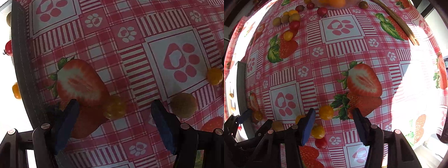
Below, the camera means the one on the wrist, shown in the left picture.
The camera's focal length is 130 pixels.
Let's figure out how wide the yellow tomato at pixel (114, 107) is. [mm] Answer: Around 21 mm across.
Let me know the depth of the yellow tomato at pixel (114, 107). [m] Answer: 0.108 m or so.
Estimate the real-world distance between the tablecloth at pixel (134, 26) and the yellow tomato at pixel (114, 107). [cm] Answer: It comes to 8.6 cm.
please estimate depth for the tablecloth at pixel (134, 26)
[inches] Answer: Somewhere near 5.2 in.
